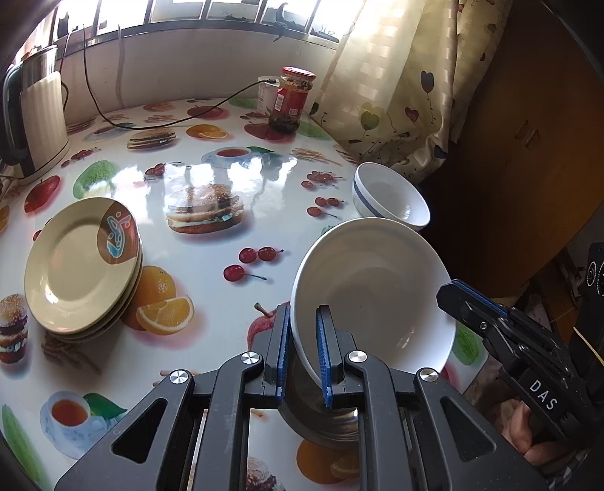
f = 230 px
The distance from the surface at column 224, row 302 to the surface at column 366, row 149 is 0.540 m.
Relative to the camera, the surface at column 241, row 244 sits at a depth of 0.241 m.
Measured from the camera, the surface at column 133, row 276 is 0.159 m away.
The estimated depth of the surface at column 401, row 363 from the camera is 0.133 m.
The camera sees the surface at column 443, row 212 at a depth of 0.876 m.
The surface at column 366, row 149 lies at roughly 0.557 m from the camera.
The estimated depth of the surface at column 225, row 313 from the camera is 0.193 m.
Relative to the camera, the surface at column 224, row 302 sits at a depth of 0.198 m.
